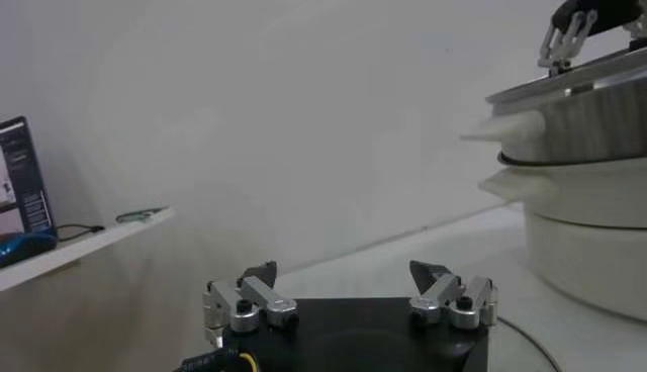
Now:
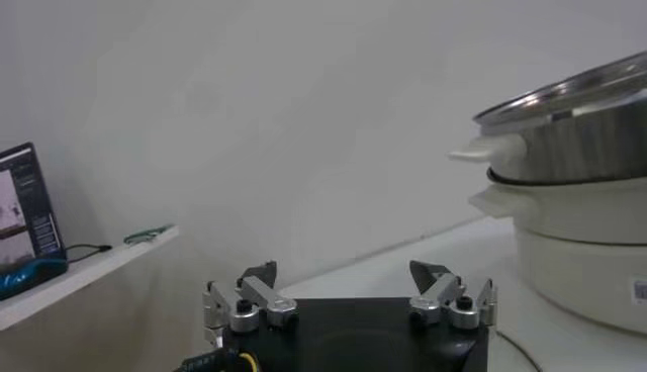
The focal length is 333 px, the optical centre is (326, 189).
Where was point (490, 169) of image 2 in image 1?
[501, 153]
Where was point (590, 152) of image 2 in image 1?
[616, 127]
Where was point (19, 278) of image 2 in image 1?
[4, 251]
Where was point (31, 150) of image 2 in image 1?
[24, 124]
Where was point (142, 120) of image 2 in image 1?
[139, 98]
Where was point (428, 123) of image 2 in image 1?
[434, 110]
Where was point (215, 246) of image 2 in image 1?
[212, 230]
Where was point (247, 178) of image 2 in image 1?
[246, 161]
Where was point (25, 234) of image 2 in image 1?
[15, 211]
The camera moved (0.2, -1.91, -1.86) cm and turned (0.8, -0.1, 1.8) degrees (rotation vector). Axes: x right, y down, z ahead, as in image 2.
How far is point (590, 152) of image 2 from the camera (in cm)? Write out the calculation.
Match in image 1: (616, 127)
Lens distortion: small
With the camera's turn undone = (616, 127) rotated by (-0.8, 0.1, -1.8) degrees = (614, 123)
Parallax in y = 123 − 152 = -29 px
Pixels from centre = 123 − 189 = -66 px
Depth = (focal length × move down − pixels from centre × move ahead) ÷ parallax = (333 × (-1.91) − (-66) × (-1.86)) ÷ (-29) = (-636.03 − 122.76) ÷ (-29) = -758.79 ÷ (-29) = 26.2 cm
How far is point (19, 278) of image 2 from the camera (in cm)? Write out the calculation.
Match in image 1: (4, 251)
Lens distortion: small
With the camera's turn undone = (4, 251) rotated by (-0.8, 0.1, -1.8) degrees = (6, 266)
Parallax in x = 6 − 19 = -13 px
Pixels from centre = 6 − 326 = -320 px
Depth = (focal length × move right − pixels from centre × move ahead) ÷ parallax = (333 × 0.2 − (-320) × (-1.86)) ÷ (-13) = (66.6 − 595.2) ÷ (-13) = -528.6 ÷ (-13) = 40.7 cm
